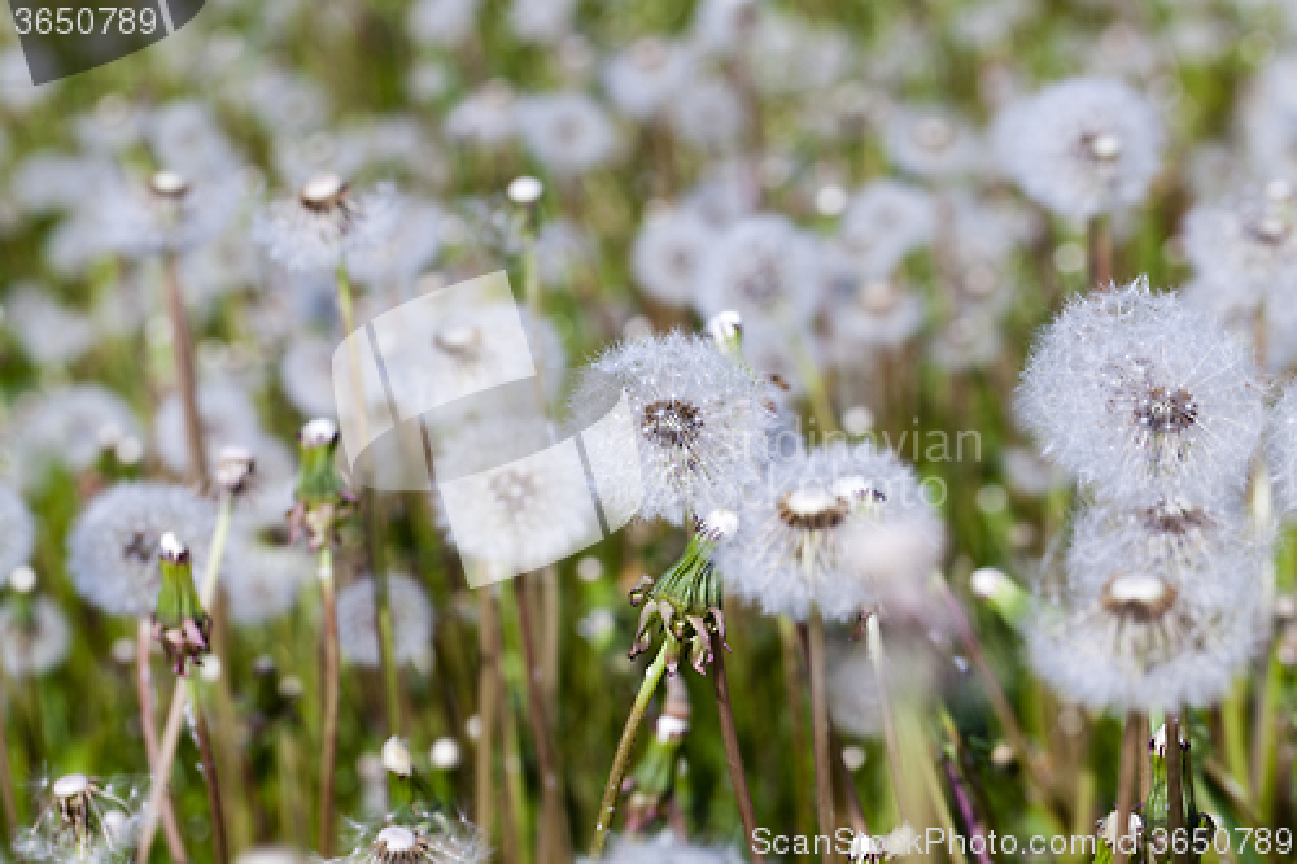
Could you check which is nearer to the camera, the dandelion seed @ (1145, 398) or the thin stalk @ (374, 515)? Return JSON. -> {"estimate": "dandelion seed"}
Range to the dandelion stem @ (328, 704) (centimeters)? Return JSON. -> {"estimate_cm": 38.8}
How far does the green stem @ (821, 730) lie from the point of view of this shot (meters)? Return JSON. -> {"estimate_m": 0.339}
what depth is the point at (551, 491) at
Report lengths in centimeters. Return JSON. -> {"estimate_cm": 39.7}
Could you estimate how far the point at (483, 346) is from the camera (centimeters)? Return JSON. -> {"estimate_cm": 44.1}
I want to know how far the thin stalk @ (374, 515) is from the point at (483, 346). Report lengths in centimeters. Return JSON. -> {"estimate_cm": 4.9}
